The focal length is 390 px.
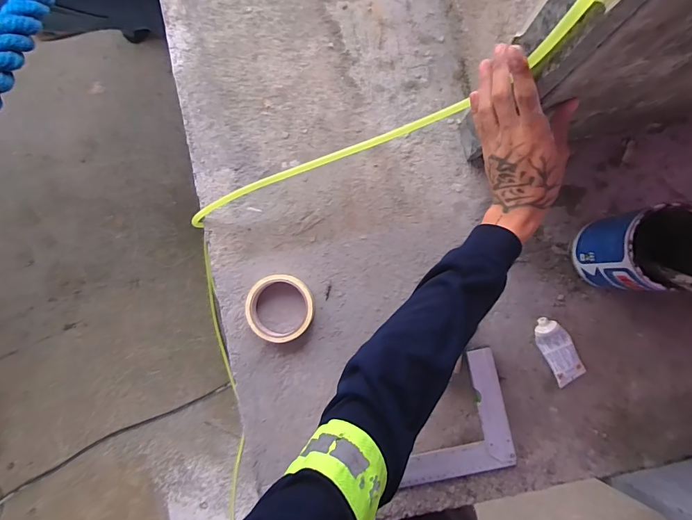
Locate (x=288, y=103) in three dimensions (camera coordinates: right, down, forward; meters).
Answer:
(-0.085, -0.232, 0.577)

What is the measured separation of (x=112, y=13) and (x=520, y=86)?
760mm

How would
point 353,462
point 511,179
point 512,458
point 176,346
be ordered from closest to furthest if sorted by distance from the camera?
1. point 353,462
2. point 511,179
3. point 512,458
4. point 176,346

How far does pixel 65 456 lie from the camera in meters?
1.286

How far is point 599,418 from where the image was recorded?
0.554m

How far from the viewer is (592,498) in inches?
50.01

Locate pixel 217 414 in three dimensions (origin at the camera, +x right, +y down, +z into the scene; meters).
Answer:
(-0.424, 0.512, 1.281)

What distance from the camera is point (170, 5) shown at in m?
0.591

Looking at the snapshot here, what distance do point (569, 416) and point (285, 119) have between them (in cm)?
59.1

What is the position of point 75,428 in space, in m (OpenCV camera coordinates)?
(-0.903, 0.563, 1.292)

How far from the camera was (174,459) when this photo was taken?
1281 mm

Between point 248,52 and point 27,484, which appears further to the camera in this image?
point 27,484

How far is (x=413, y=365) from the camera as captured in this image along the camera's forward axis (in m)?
0.349

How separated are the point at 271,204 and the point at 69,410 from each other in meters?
1.302

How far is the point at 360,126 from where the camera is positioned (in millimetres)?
571

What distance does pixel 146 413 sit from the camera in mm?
1290

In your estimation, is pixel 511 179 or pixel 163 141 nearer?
pixel 511 179

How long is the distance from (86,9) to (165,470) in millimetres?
1293

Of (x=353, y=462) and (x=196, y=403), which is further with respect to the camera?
(x=196, y=403)

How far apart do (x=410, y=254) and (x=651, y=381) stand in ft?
1.251

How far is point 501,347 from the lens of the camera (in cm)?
55.4

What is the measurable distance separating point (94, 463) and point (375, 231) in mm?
1371

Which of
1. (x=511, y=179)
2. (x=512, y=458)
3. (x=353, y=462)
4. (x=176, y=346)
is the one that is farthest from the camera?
(x=176, y=346)
